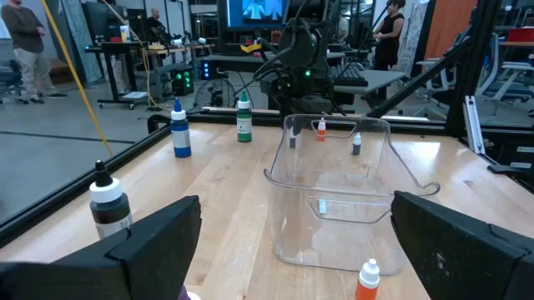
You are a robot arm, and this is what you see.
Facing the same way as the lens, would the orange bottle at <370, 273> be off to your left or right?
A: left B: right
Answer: B
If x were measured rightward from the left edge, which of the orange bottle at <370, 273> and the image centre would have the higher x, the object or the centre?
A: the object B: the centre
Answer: A
